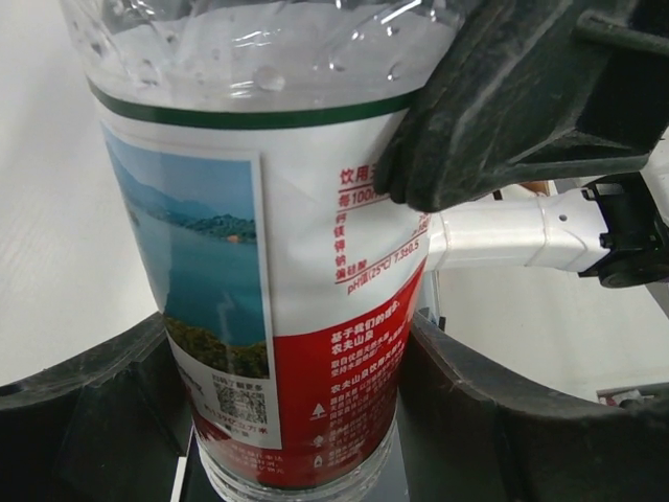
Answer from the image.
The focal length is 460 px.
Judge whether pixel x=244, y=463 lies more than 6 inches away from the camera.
nope
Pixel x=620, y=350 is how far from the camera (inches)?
86.7 inches
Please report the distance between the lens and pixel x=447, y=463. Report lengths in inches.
3.3 inches
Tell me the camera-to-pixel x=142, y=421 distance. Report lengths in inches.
3.7 inches
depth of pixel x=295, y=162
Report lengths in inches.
2.4 inches
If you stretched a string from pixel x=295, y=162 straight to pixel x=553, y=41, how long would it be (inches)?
1.7 inches
